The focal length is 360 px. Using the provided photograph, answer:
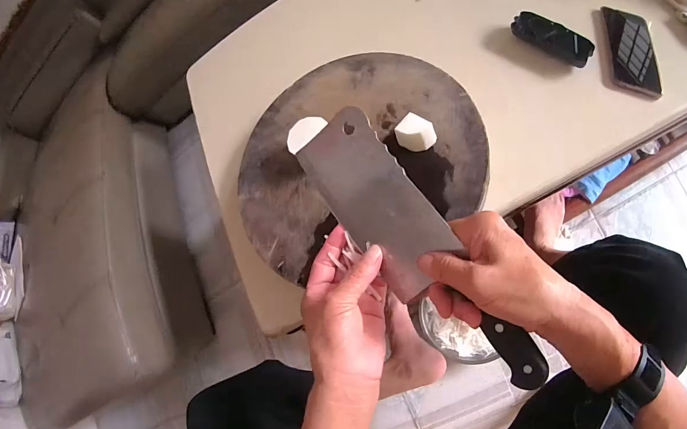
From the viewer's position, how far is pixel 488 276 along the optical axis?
0.213 m

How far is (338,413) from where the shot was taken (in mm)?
244

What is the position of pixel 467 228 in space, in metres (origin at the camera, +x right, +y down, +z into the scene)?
(0.087, 0.008, 0.244)

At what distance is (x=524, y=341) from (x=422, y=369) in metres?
0.418

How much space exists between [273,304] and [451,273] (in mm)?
298

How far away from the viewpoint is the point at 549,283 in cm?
20.1

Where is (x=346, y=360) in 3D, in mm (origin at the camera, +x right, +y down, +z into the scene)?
(2, 108, 250)

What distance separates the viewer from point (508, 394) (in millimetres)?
696

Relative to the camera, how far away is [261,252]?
0.424 m

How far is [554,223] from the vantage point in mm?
615

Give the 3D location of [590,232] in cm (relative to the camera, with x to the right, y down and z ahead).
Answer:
(59.7, 1.4, 72.7)

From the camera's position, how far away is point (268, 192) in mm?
447

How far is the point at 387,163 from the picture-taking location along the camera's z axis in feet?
0.922

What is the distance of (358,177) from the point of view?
0.981 feet

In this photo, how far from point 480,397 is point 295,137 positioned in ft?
2.309

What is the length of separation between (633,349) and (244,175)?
46.7 centimetres
